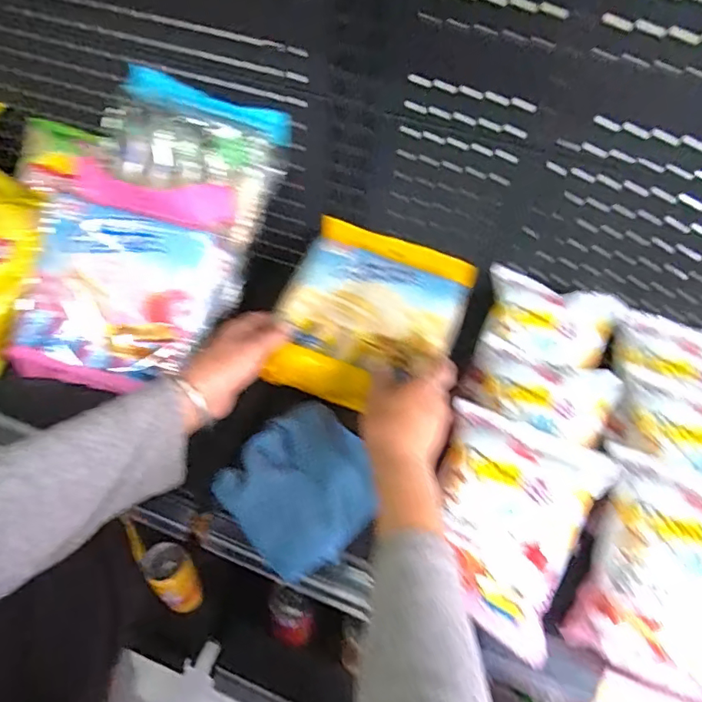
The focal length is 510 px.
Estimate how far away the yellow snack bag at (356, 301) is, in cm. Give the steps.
Edge pixels: (281, 294), (450, 350)
Real span ~ 20.5 cm
Apparent span = sqrt((450 - 281)**2 + (350 - 294)**2) = 178 px
Distance from the camera = focal length * real span / apparent span = 510 * 20.5 / 178 = 58.7 cm
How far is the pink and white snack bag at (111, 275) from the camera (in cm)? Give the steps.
Edge pixels: (151, 187), (109, 392)
Real span ~ 22.4 cm
Apparent span = sqrt((151 - 109)**2 + (392 - 187)**2) = 209 px
Distance from the camera = focal length * real span / apparent span = 510 * 22.4 / 209 = 54.7 cm
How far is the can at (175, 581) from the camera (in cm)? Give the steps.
Edge pixels: (156, 544), (191, 613)
Real span ~ 10.3 cm
Apparent span = sqrt((191 - 156)**2 + (613 - 544)**2) = 77 px
Distance from the camera = focal length * real span / apparent span = 510 * 10.3 / 77 = 68.2 cm
